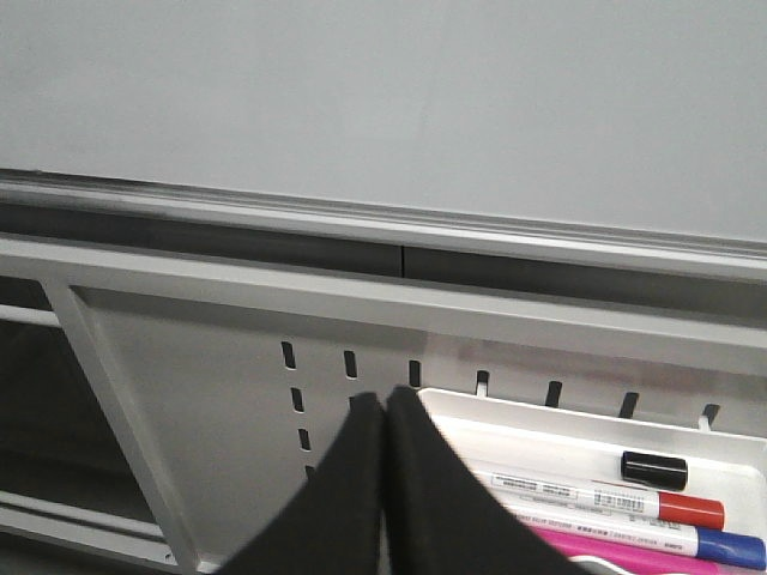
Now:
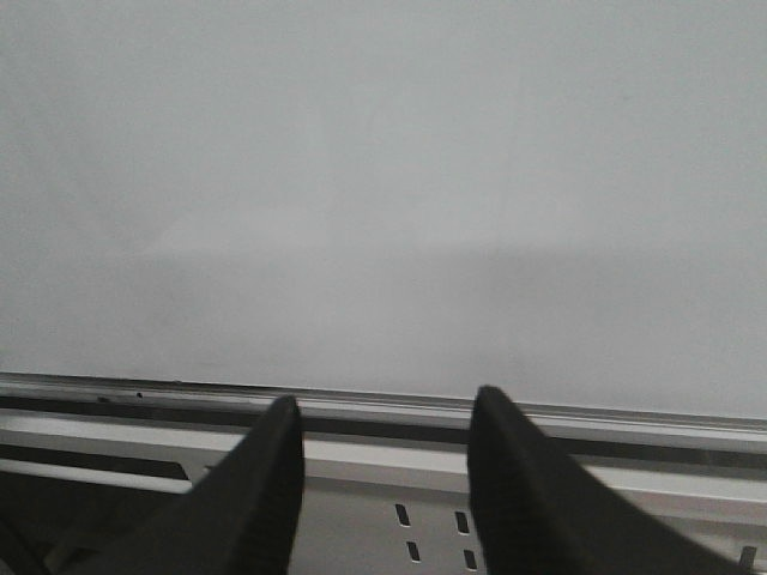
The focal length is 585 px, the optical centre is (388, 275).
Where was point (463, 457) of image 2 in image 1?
[359, 280]
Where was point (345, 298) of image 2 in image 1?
[242, 61]
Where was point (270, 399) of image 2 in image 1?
[146, 198]
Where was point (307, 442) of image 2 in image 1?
[189, 259]
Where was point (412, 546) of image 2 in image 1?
[296, 393]
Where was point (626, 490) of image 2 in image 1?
[521, 314]
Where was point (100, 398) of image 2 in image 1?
out of view
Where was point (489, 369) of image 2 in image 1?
[397, 167]
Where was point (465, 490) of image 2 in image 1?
[358, 318]
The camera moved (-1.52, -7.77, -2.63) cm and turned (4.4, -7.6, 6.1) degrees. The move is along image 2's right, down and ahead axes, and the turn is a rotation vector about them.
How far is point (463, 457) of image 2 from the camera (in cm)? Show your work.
In image 1: (359, 280)
Lens distortion: small
With the camera's turn undone = (359, 280) rotated by (-4.4, 7.6, -6.1) degrees = (440, 324)
Shift in y = 324 − 457 = -133 px
Pixels from centre = 324 − 275 = 49 px
Depth = (focal length × move down − pixels from centre × move ahead) ÷ shift = (585 × (-7.77) − 49 × (-2.63)) ÷ (-133) = (-4545.45 − (-128.87)) ÷ (-133) = -4416.58 ÷ (-133) = 33.2 cm
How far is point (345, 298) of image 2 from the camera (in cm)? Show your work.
In image 1: (242, 61)
Lens distortion: small
With the camera's turn undone = (242, 61) rotated by (-4.4, 7.6, -6.1) degrees = (306, 127)
Shift in y = 127 − 298 = -171 px
Pixels from centre = 127 − 275 = -148 px
Depth = (focal length × move down − pixels from centre × move ahead) ÷ shift = (585 × (-7.77) − (-148) × (-2.63)) ÷ (-171) = (-4545.45 − 389.24) ÷ (-171) = -4934.69 ÷ (-171) = 28.9 cm
